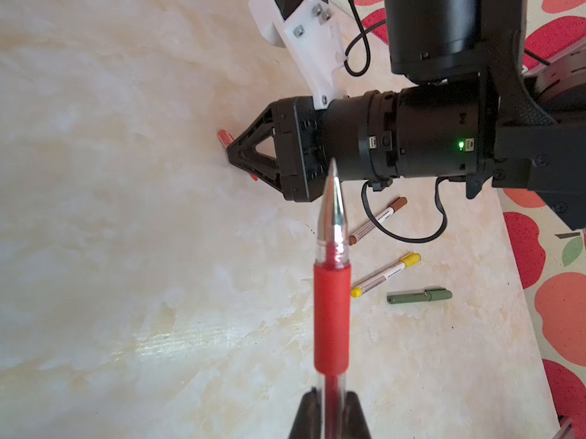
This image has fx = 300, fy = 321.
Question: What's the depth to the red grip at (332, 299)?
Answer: It's 8.0 cm away.

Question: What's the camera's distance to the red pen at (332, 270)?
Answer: 7.9 cm.

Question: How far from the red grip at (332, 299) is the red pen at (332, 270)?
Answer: About 0.7 cm, straight-line.

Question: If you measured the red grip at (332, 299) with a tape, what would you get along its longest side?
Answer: 2.8 cm, roughly.

